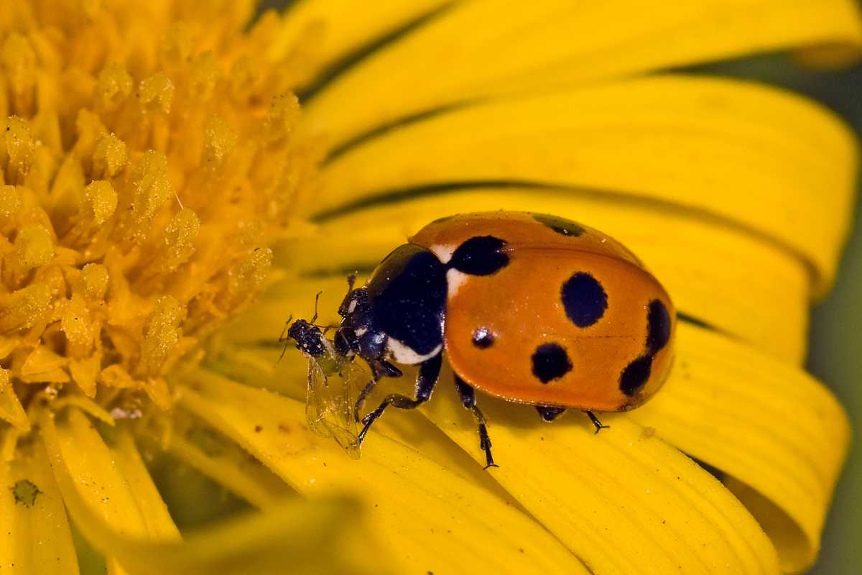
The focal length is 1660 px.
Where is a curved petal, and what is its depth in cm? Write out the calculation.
Position in the image: (655, 162)
Endpoints: (336, 158), (853, 167)
Span in pixels = √((853 − 336)² + (167 − 158)²) = 517 px
Actual span ≈ 1.1 cm
Depth = focal length × actual span ÷ span in pixels = 1660 × 1.1 ÷ 517 = 3.5 cm
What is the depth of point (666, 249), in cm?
3.6
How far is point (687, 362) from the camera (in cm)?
3.3
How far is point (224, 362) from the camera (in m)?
0.032
